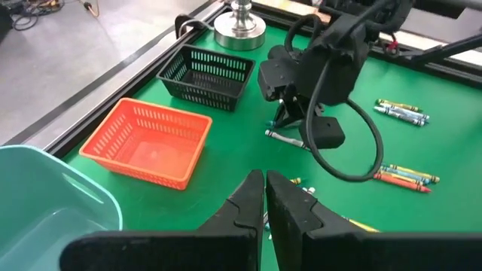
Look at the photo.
the yellow crayon at (434, 178) side relative to gripper (left/right): Right
TCP to the orange crayon at (384, 177) along tool axis: 25 centimeters
TCP lateral offset to the orange tray at (146, 141): Left 17 centimeters
fingertips to the yellow crayon at (434, 178) along approach axis: 25 centimeters
lateral correction for the orange crayon at (384, 177): Right
